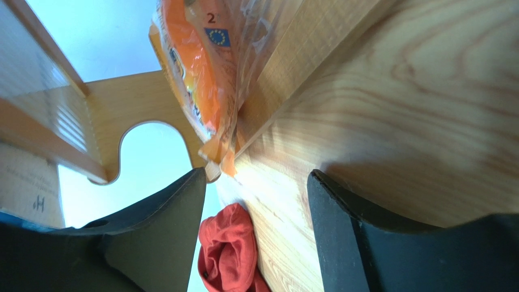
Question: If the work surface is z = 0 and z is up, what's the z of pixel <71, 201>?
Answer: 24.2 cm

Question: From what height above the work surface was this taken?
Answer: 8.0 cm

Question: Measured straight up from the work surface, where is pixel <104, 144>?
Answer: 14.7 cm

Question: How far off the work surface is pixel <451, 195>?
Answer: 0.0 cm

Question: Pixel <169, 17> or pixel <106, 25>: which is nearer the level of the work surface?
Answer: pixel <169, 17>

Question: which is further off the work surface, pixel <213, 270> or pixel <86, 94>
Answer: pixel <86, 94>

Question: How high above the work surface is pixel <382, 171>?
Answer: 0.0 cm

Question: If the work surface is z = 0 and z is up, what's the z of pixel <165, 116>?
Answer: 5.8 cm

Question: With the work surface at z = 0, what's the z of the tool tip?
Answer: 3.4 cm

